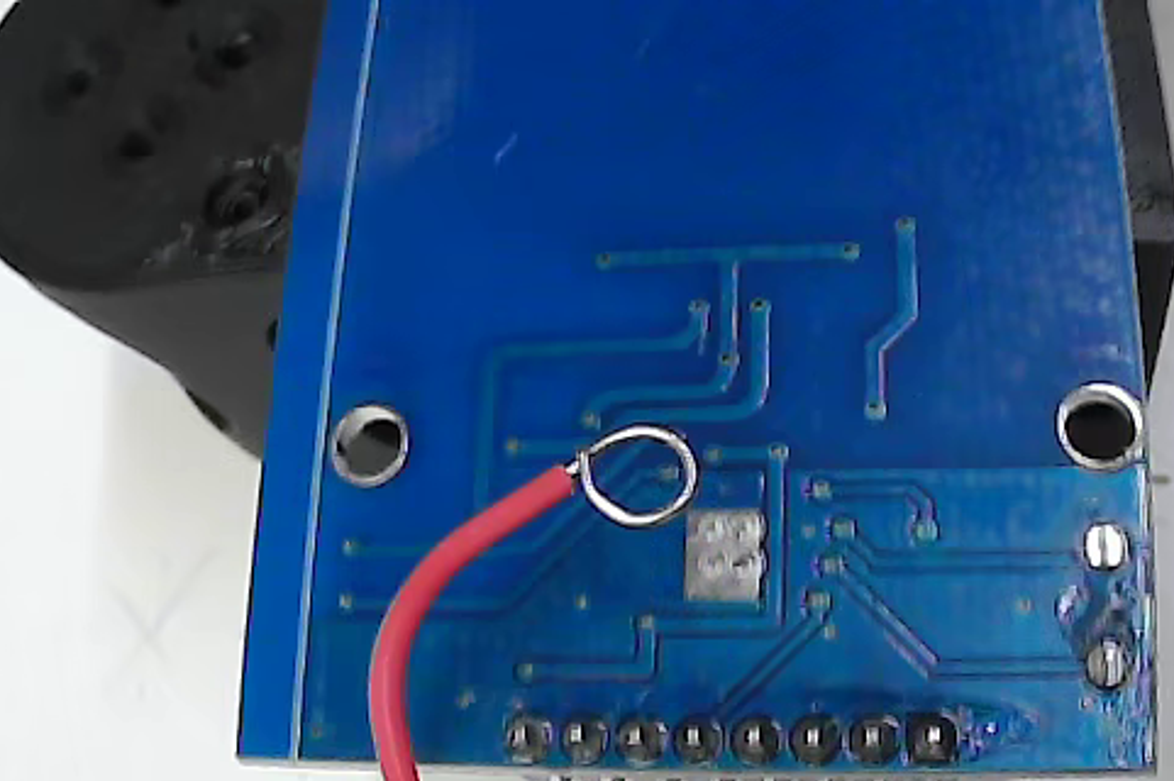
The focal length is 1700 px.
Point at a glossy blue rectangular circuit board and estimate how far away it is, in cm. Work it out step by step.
Pixel: (811, 237)
Edges: (277, 388), (1143, 388)
Size in pixels = 1143 − 277 = 866 px
Physical size ≈ 8.7 cm
Distance = focal length × physical size / size in pixels = 1700 × 8.7 / 866 = 17.1 cm
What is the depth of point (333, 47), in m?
0.18
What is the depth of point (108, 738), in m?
0.25
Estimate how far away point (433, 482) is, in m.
0.16
